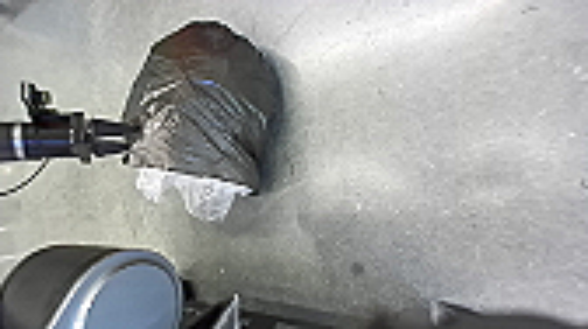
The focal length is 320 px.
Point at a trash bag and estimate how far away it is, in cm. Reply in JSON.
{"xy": [204, 103], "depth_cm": 51.0}
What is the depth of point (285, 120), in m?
0.631
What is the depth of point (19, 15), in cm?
139.6
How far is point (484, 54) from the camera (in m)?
0.457
